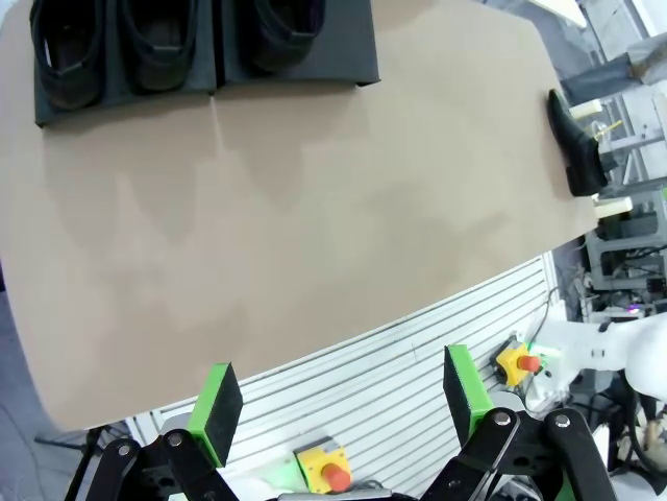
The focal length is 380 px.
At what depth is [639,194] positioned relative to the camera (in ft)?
6.90

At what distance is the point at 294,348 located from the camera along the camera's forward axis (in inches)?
18.43

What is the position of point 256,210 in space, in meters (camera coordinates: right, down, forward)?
(-0.099, -0.058, 0.458)

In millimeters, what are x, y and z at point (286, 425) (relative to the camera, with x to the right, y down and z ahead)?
(-86, 282, 594)

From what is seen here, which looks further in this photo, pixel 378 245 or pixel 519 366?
pixel 519 366

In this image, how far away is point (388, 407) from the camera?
682 millimetres

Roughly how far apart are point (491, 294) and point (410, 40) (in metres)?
0.57

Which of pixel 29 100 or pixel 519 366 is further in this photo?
pixel 519 366

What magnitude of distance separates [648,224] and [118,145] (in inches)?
113.00

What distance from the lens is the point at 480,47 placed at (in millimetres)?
680

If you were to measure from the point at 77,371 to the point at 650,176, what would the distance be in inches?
172.82

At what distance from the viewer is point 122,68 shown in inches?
12.77

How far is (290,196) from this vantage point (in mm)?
478

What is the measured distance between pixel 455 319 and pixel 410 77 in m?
0.49

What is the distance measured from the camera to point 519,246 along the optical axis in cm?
67.4

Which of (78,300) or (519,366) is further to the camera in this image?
(519,366)

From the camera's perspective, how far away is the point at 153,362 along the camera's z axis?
391 millimetres

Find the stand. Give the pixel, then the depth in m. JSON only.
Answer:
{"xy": [344, 53], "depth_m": 0.446}
